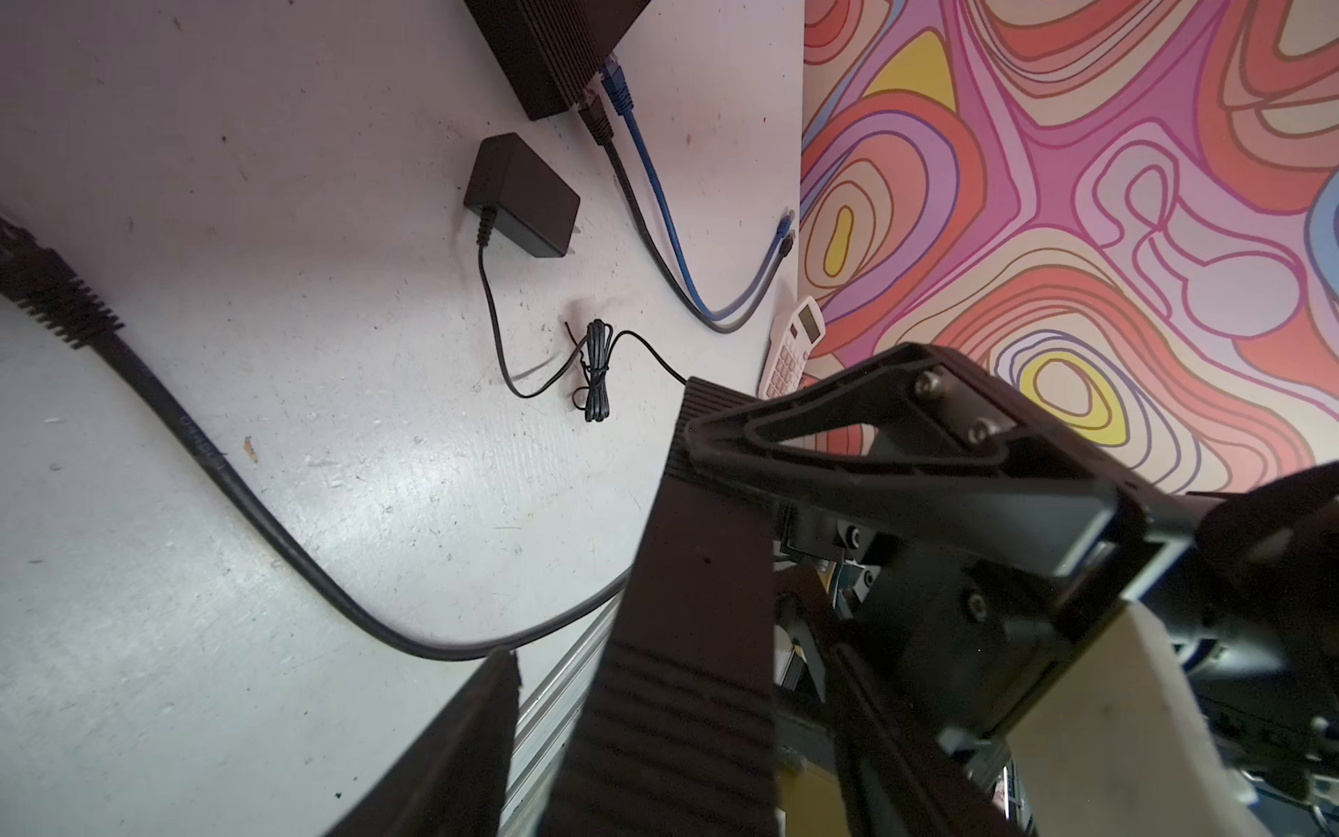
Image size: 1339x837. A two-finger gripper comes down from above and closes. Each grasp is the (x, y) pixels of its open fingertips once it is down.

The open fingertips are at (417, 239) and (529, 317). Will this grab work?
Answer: No

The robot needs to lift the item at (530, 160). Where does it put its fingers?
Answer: [[446, 192], [550, 274]]

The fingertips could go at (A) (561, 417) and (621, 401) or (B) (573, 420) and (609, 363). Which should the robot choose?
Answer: A

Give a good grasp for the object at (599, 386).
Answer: [[572, 377], [616, 365]]

